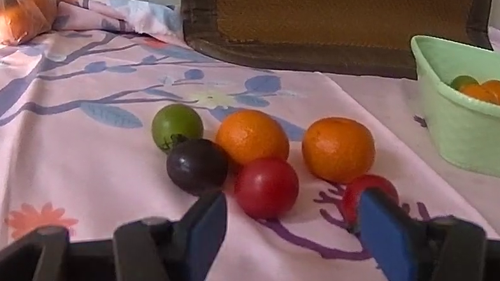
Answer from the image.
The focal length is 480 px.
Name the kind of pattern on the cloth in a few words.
Branches, leaves and flowers

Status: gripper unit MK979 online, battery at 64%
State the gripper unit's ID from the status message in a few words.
MK979

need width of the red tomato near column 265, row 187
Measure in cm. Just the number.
3.0

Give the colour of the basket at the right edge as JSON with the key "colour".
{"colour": "light green"}

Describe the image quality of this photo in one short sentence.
The photo is slightly soft and low in resolution.

